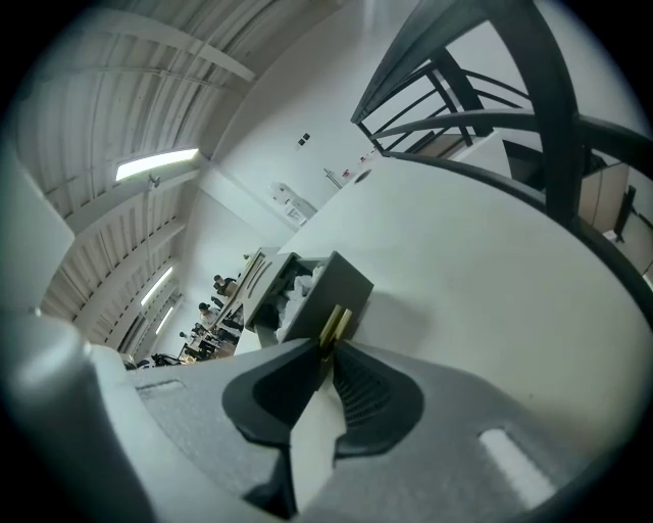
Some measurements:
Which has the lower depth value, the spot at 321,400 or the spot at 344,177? spot at 321,400
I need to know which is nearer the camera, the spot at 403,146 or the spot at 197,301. spot at 403,146
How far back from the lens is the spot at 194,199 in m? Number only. 2.47
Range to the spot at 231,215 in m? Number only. 2.75
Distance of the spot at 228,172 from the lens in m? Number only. 2.22
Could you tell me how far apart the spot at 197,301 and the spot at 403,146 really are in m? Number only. 7.23
